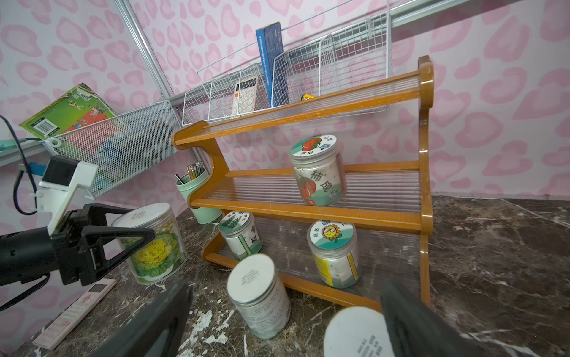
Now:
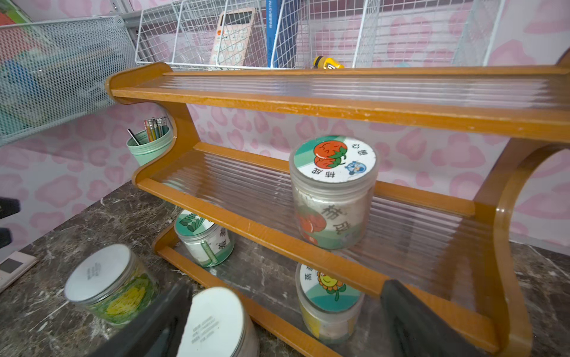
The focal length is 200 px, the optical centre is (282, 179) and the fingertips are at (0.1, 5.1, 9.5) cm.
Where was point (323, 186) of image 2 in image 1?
[307, 158]
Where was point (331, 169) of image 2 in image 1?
[311, 150]
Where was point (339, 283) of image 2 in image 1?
[337, 233]
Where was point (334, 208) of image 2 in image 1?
[317, 172]
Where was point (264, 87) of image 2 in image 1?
[269, 117]
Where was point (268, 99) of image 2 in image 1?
[271, 120]
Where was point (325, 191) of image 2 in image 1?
[309, 161]
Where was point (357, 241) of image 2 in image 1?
[341, 198]
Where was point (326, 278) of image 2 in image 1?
[328, 233]
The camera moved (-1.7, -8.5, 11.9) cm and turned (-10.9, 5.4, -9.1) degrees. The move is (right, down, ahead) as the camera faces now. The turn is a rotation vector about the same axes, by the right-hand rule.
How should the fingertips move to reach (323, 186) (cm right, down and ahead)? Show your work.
Match in image 1: (307, 158)
Lens distortion: small
With the camera's turn undone = (307, 158) rotated by (10.9, -5.4, 9.1) degrees = (295, 122)
Disparity in y = 122 - 186 = -64 px
Pixels from centre = 122 - 179 = -57 px
Depth = (focal length · move down - pixels from centre · move ahead) / disparity = (200 · (-8.5) - (-57) · 11.9) / (-64) = (-1700 - (-678.3)) / (-64) = -1021.7 / (-64) = 16.0 cm
Right of the camera = (x - centre x) · depth / focal length = (323 - 282) · 16.0 / 200 = 3.3 cm
Down from the camera = (y - centre y) · depth / focal length = (186 - 179) · 16.0 / 200 = 0.6 cm
From the fingertips = (right, down, depth) - fingertips = (3.3, 0.6, 16.0) - (0.1, 5.1, 9.5) = (3.2, -4.5, 6.5) cm
Between the fingers? no
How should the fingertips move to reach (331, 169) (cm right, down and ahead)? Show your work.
Match in image 1: (311, 150)
Lens distortion: small
With the camera's turn undone = (311, 150) rotated by (10.9, -5.4, 9.1) degrees = (300, 114)
Disparity in y = 114 - 169 = -55 px
Pixels from centre = 114 - 179 = -65 px
Depth = (focal length · move down - pixels from centre · move ahead) / disparity = (200 · (-8.5) - (-65) · 11.9) / (-55) = (-1700 - (-773.5)) / (-55) = -926.5 / (-55) = 16.8 cm
Right of the camera = (x - centre x) · depth / focal length = (331 - 282) · 16.8 / 200 = 4.1 cm
Down from the camera = (y - centre y) · depth / focal length = (169 - 179) · 16.8 / 200 = -0.8 cm
From the fingertips = (right, down, depth) - fingertips = (4.1, -0.8, 16.8) - (0.1, 5.1, 9.5) = (4.0, -5.9, 7.3) cm
Between the fingers? no
